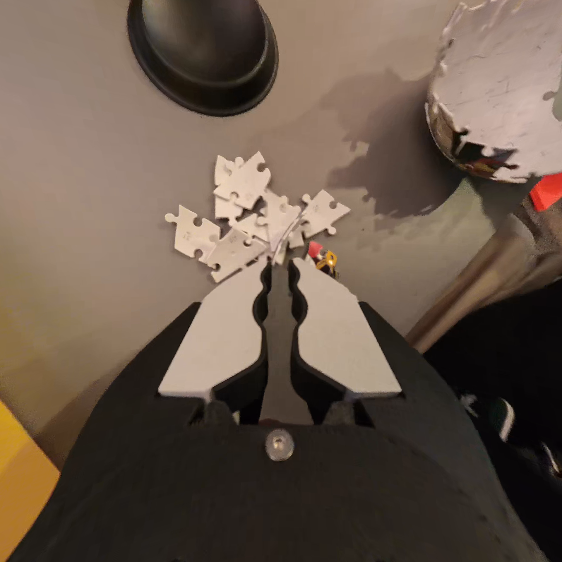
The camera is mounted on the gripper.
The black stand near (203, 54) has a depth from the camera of 5.5 inches.
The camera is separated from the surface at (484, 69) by 7.2 inches.
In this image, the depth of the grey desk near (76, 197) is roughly 5.4 inches.
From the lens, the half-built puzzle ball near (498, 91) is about 7.4 inches away.
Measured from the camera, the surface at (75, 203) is 5.4 inches away.
